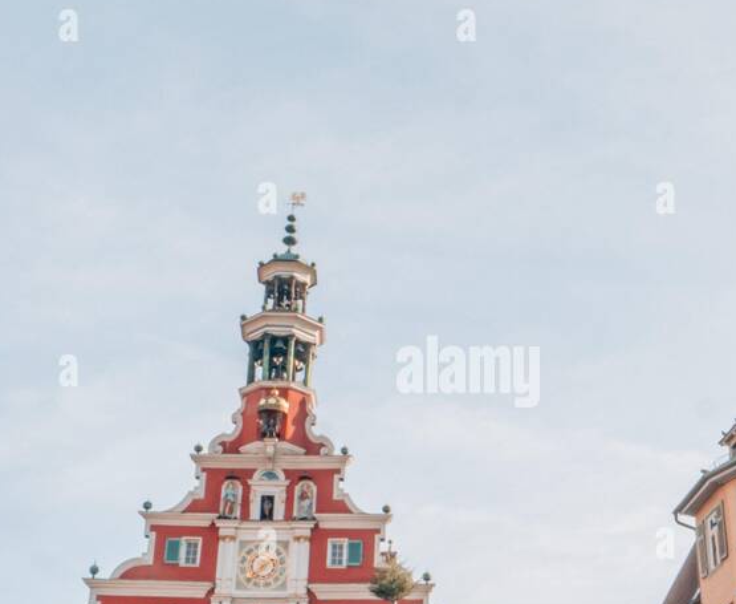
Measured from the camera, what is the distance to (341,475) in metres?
40.4

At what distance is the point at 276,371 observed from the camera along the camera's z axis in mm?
43988

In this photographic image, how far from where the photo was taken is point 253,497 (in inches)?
1575

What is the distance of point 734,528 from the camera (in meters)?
25.5

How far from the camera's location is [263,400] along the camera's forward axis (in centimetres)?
4252

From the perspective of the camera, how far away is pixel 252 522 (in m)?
39.3

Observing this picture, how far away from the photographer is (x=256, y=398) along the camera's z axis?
42674mm

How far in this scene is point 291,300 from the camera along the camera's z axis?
45.8 metres
